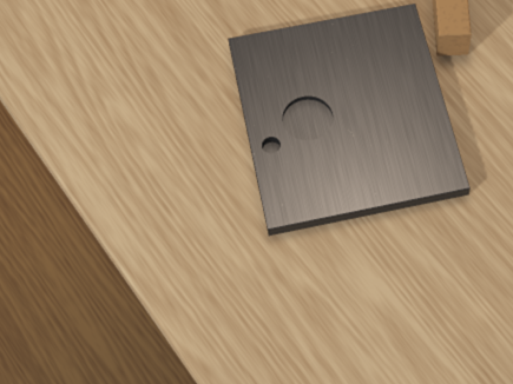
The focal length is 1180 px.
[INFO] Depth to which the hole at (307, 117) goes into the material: 5 millimetres
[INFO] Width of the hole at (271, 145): 13 millimetres
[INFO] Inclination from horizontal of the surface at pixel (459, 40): 89°
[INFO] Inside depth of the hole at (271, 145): 8 millimetres
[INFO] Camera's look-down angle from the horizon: 64°
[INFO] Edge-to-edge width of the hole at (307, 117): 34 millimetres
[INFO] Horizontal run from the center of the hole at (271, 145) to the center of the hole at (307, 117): 31 millimetres
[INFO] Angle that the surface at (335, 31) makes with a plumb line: 90°
